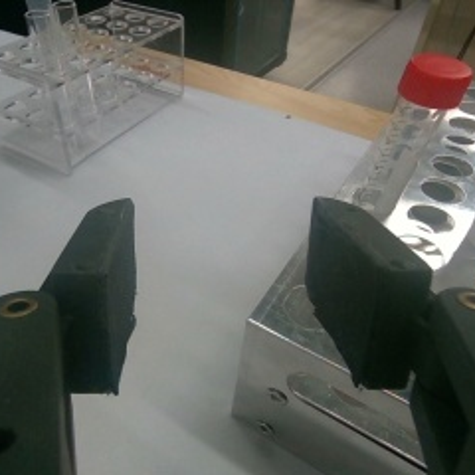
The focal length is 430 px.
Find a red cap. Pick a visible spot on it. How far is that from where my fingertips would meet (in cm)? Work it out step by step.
Where the fingertips would meet: pixel (225, 262), depth ≈ 11.2 cm
Red cap: pixel (434, 82), depth ≈ 14.0 cm
Ahead = object depth - fingertip depth = 14.0 - 11.2 = 2.8 cm
Right of the fingertips ≈ 7.0 cm
Down from the fingertips ≈ -5.7 cm
Total distance = √(ahead² + right² + down²) = √(2.8² + 7.0² + (-5.7)²) = 9.5 cm
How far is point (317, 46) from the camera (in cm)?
236.4
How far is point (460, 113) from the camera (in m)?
0.246
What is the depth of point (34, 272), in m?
0.253
